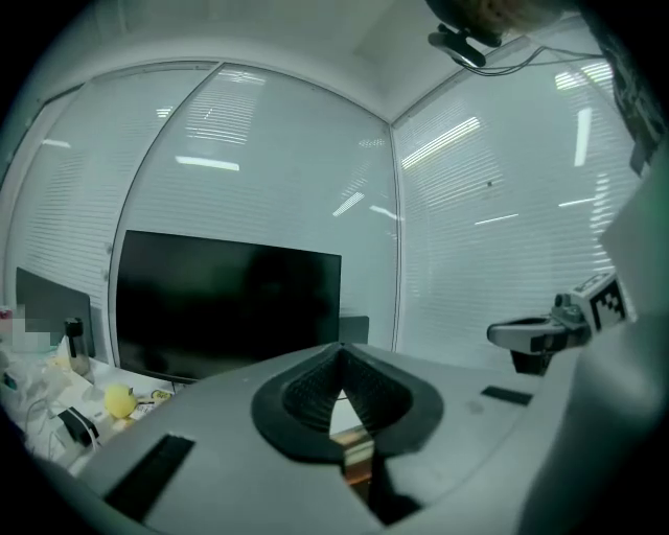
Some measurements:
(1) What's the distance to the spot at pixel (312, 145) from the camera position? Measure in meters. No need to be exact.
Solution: 0.65 m, roughly.
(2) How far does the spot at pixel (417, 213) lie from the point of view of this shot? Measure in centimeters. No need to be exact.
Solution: Roughly 77 cm from the viewpoint.
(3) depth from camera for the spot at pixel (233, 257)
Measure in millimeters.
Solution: It's roughly 340 mm from the lens.
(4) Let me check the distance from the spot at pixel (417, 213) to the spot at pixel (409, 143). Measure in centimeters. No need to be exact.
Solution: I get 53 cm.
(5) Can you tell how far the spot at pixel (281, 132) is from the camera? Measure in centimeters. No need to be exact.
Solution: 58 cm or so.
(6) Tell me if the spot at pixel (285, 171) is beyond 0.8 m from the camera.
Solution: no
